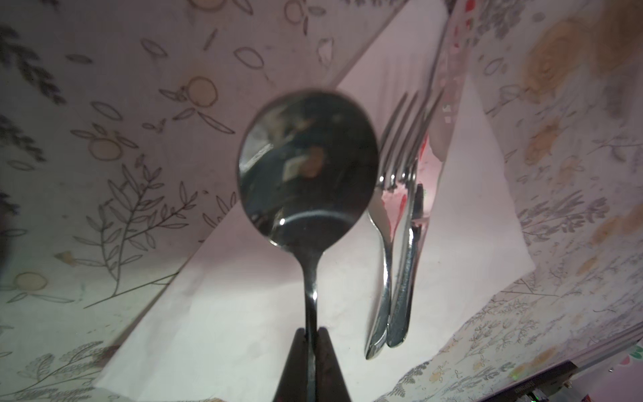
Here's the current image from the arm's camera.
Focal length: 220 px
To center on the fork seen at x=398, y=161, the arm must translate right.
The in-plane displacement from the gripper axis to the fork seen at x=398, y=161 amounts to 4 centimeters to the right and 6 centimeters up.
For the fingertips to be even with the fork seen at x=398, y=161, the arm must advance 3 centimeters.
